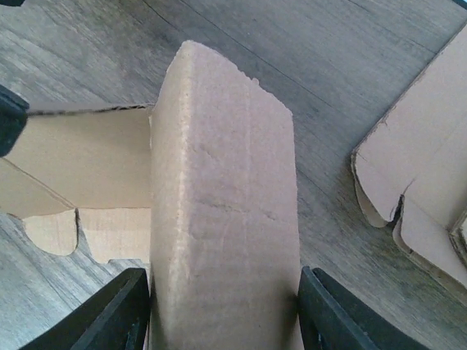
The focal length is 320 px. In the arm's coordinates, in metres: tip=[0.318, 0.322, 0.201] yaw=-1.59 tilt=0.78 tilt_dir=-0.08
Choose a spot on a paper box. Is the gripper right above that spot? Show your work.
Paper box: at (188, 189)
Spot straight below the gripper: (223, 286)
Gap right in the picture ≈ -0.009 m
Gap up in the picture ≈ 0.020 m
Picture right, in the arm's axes = (cos(yaw), sin(yaw)) = (cos(-1.59), sin(-1.59)) = (-0.019, -1.000)
Picture up, in the arm's axes = (-sin(yaw), cos(yaw)) = (1.000, -0.019)
Move = gap right × picture right + gap up × picture up = -0.009 × (-0.019, -1.000) + 0.020 × (1.000, -0.019) = (0.020, 0.009) m
New position = tip + move = (0.318, 0.322) + (0.020, 0.009) = (0.338, 0.331) m
Distance to move = √(0.020² + 0.009²) = 0.022 m
Lined up (within 0.02 m)? 0.022 ≥ 0.02, so no
